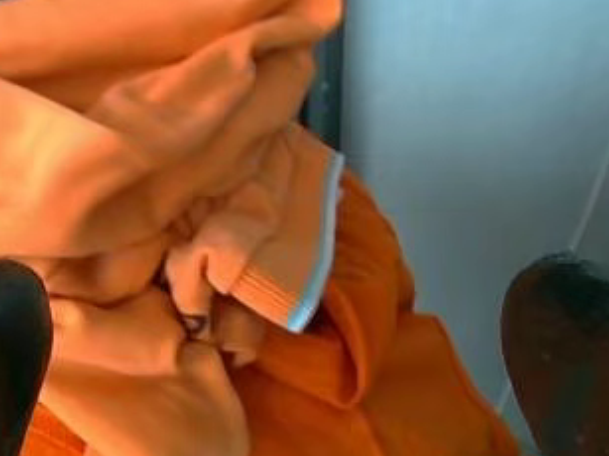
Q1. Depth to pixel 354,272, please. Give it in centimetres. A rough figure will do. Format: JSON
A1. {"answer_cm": 30}

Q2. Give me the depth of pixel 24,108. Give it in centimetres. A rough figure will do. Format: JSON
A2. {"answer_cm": 21}

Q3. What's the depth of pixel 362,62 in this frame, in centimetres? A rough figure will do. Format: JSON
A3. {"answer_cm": 85}

